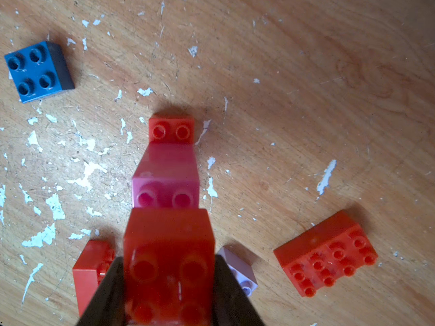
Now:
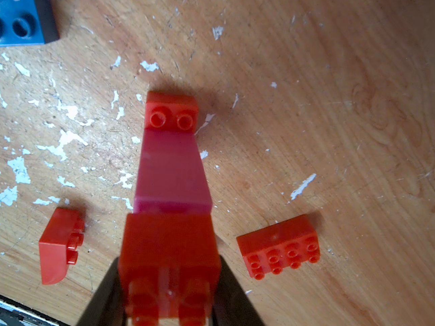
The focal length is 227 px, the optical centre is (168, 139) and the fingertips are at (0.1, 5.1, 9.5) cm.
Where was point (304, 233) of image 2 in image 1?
[345, 228]
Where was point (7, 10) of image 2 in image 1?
[35, 72]
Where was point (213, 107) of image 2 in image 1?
[207, 114]
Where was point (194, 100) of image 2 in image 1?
[189, 111]
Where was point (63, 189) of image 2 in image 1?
[92, 220]
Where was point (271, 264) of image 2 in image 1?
[319, 273]
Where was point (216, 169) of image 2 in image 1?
[227, 174]
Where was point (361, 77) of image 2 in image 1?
[339, 53]
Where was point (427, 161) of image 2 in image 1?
out of view
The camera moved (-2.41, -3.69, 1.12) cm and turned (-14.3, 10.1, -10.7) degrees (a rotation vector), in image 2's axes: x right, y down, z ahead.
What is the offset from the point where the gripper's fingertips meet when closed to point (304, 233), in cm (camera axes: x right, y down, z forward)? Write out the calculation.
In image 1: (345, 228)
Lens distortion: small
Corrected for the turn = (345, 228) rotated by (14.3, -10.1, 10.7) degrees = (268, 184)
Shift in y = 184 - 233 = -49 px
Pixels from centre = 184 - 139 = 45 px
Depth = (focal length × move down - pixels from centre × move ahead) / shift = (227 × (-3.69) - 45 × 1.12) / (-49) = (-837.63 - 50.4) / (-49) = -888.03 / (-49) = 18.1 cm
Right of the camera ≈ 10.8 cm
Down from the camera ≈ 7.0 cm
From the fingertips = (right, down, depth) - fingertips = (10.8, 7.0, 18.1) - (0.1, 5.1, 9.5) = (10.7, 1.9, 8.6) cm
Between the fingers? no
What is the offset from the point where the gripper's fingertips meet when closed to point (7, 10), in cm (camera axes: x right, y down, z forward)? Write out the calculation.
In image 1: (35, 72)
Lens distortion: small
Corrected for the turn = (35, 72) rotated by (14.3, -10.1, 10.7) degrees = (-25, -48)
Shift in y = -48 - 10 = -58 px
Pixels from centre = -48 - 139 = -187 px
Depth = (focal length × move down - pixels from centre × move ahead) / shift = (227 × (-3.69) - (-187) × 1.12) / (-58) = (-837.63 - (-209.44)) / (-58) = -628.19 / (-58) = 10.8 cm
Right of the camera ≈ -7.7 cm
Down from the camera ≈ -5.7 cm
From the fingertips = (right, down, depth) - fingertips = (-7.7, -5.7, 10.8) - (0.1, 5.1, 9.5) = (-7.8, -10.8, 1.3) cm
Between the fingers? no
